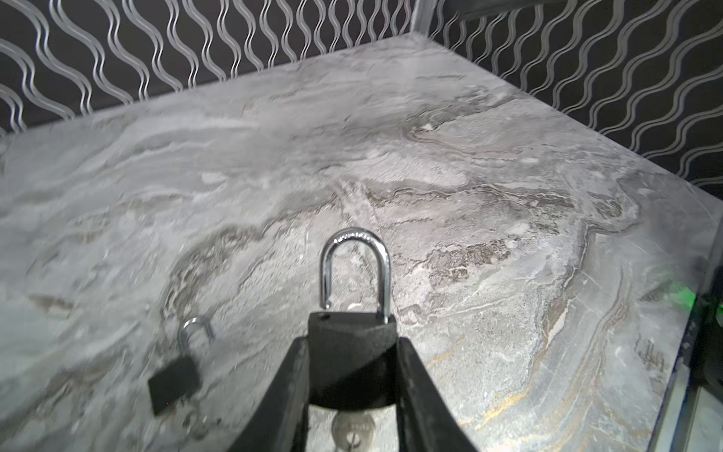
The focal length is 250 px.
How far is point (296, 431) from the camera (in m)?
0.08
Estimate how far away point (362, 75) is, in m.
0.54
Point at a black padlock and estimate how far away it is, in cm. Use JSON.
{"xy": [352, 364], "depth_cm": 8.4}
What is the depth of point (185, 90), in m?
0.45
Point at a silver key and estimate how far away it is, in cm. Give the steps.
Pixel: (352, 428)
Endpoints: (331, 431), (374, 431)
Size in pixels = 374 - 331 = 43 px
Real size: about 1.5 cm
Depth = focal length * real size / size in pixels = 250 * 1.5 / 43 = 8.7 cm
